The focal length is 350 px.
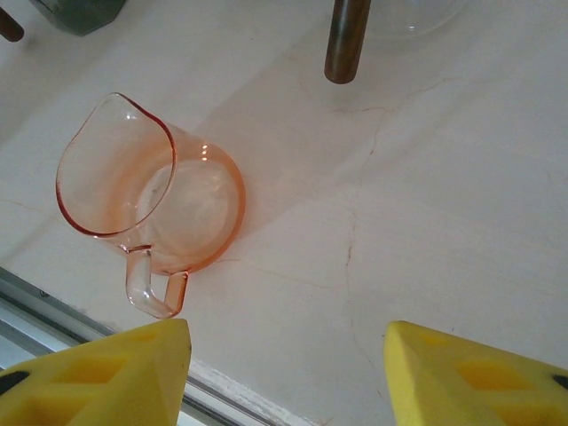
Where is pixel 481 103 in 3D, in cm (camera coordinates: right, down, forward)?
(13.9, -7.7, 24.2)

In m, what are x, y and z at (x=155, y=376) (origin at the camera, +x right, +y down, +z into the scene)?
(-0.026, 0.034, 0.072)

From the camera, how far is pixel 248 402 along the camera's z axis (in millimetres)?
226

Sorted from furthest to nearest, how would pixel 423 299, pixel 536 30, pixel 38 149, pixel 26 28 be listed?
1. pixel 26 28
2. pixel 38 149
3. pixel 536 30
4. pixel 423 299

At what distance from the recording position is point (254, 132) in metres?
0.275

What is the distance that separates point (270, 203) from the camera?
10.12 inches

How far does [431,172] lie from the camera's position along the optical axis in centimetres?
23.7

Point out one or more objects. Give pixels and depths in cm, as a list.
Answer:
- counter (444, 222): 22.7 cm

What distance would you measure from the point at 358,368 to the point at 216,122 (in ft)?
0.690

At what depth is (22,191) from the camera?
31.1 cm

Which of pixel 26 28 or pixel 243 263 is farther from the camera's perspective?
pixel 26 28

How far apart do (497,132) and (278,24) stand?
0.635 feet

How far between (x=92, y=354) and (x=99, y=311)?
0.735 feet

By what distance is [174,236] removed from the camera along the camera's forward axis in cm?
25.9

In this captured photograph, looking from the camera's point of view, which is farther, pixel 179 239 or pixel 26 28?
pixel 26 28

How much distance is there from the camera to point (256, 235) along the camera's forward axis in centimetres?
25.3

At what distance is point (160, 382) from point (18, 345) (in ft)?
0.921

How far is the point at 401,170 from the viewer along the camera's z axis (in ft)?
0.794
